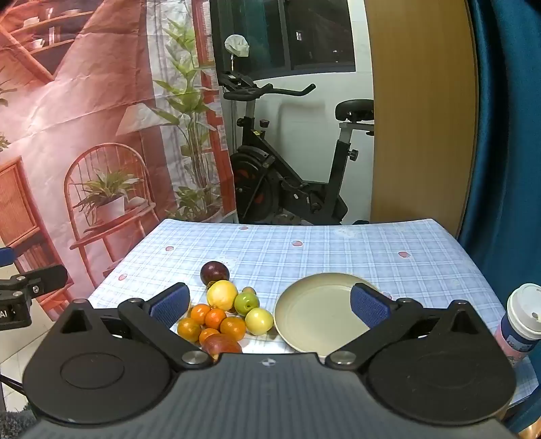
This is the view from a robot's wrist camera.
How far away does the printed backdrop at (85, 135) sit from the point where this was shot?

761 millimeters.

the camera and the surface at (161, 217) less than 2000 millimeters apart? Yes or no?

Yes.

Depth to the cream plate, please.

428 millimeters.

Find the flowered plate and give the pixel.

There isn't a flowered plate in this view.

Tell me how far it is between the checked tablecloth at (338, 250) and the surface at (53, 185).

1014 millimeters.

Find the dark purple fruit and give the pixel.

(214, 273)

